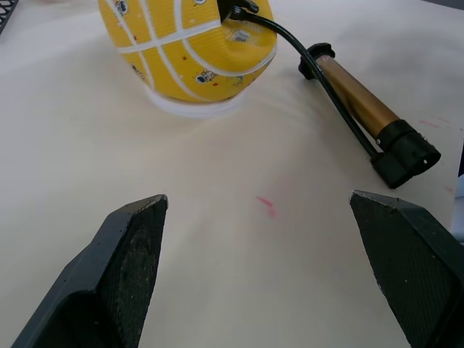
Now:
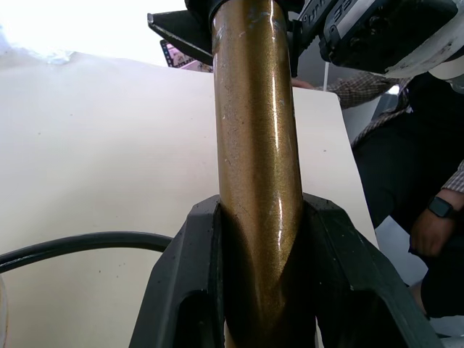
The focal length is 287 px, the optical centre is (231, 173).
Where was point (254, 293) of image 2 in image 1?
moved
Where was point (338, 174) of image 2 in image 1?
[442, 64]
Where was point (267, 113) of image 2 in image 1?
moved
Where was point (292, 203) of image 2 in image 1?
on the gripper
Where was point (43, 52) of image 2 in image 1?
out of view
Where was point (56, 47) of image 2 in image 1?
out of view
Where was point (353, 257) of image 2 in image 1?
on the gripper
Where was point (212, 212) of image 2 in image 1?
on the gripper
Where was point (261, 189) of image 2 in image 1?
moved
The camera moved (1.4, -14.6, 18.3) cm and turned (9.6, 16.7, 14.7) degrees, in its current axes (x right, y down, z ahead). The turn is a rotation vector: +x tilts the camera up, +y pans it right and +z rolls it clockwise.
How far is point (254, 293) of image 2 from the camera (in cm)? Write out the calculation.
Match in image 1: it moved, so can't triangulate
Estimated depth ≈ 7.1 cm
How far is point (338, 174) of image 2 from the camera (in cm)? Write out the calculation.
Match in image 1: (442, 64)
Lens distortion: too large to triangulate
Estimated depth ≈ 33.9 cm
